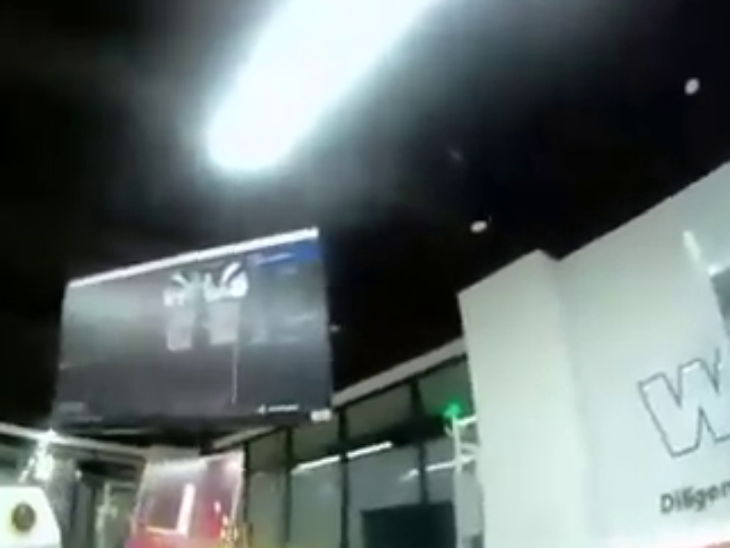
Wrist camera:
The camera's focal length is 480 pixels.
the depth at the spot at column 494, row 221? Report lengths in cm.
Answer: Approximately 280.0 cm.
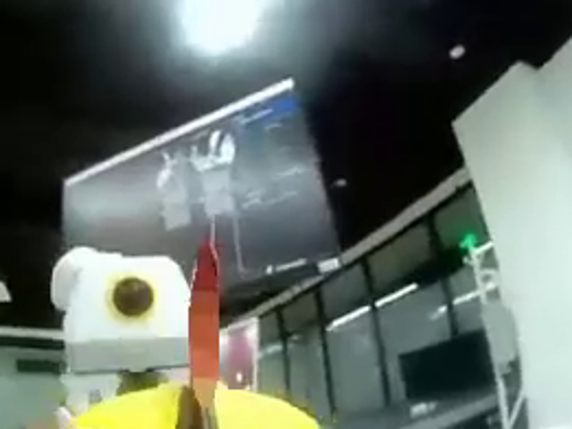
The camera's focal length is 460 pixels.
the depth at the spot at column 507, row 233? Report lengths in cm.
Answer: Approximately 259.5 cm.
